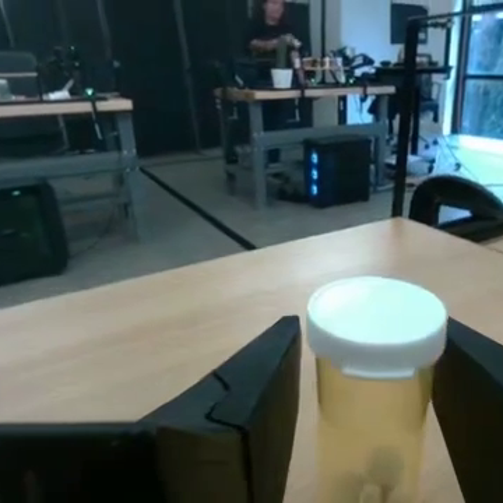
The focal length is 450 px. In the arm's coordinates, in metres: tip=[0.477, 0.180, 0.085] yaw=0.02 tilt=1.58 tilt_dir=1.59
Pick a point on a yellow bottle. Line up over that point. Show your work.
Yellow bottle: at (373, 377)
Where the gripper would land: (350, 474)
Error right in the picture ≈ 0.000 m
Error up in the picture ≈ -0.025 m (measured in the arm's xy plane; from this camera angle, the point appears above the landing spot)
Picture right, in the arm's axes = (cos(yaw), sin(yaw)) = (cos(0.02), sin(0.02)) = (1.000, 0.020)
Picture up, in the arm's axes = (-sin(yaw), cos(yaw)) = (-0.020, 1.000)
Move = error right · picture right + error up · picture up = 0.000 · (1.000, 0.020) + (-0.025) · (-0.020, 1.000) = (0.001, -0.025) m
Goal = tip + move = (0.477, 0.180) + (0.001, -0.025) = (0.478, 0.155) m
Distance to move = √(0.001² + (-0.025)²) = 0.025 m
Lined up to begin with (within 0.02 m)? 0.025 ≥ 0.02, so no
